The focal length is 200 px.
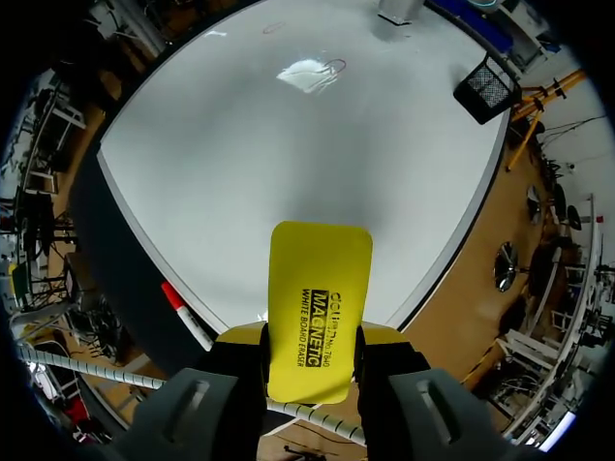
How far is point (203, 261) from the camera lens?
20.6 cm

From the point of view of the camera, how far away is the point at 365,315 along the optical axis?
0.202 meters

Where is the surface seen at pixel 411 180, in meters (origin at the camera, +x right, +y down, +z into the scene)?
(0.118, -0.058, 0.207)

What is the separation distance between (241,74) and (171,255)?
0.854ft

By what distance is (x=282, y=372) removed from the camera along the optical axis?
0.089 m

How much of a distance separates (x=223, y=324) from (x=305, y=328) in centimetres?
16.0

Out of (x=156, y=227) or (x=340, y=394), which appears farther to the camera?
(x=156, y=227)

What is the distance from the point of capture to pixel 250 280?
8.05 inches

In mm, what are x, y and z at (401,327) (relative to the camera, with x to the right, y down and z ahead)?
(114, 118, 209)

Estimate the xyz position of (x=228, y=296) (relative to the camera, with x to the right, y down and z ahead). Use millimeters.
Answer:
(-88, 72, 204)

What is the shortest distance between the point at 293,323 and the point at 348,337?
2.9 cm

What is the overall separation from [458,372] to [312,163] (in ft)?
1.300

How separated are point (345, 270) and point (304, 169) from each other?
0.143 meters

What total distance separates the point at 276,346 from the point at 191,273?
6.53 inches

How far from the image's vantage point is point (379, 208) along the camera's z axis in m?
0.206

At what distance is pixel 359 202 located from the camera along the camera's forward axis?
20.7 cm

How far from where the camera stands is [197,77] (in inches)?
8.56

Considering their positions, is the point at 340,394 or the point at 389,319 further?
the point at 389,319

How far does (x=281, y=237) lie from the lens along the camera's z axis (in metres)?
0.094

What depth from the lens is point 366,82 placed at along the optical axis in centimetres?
21.2
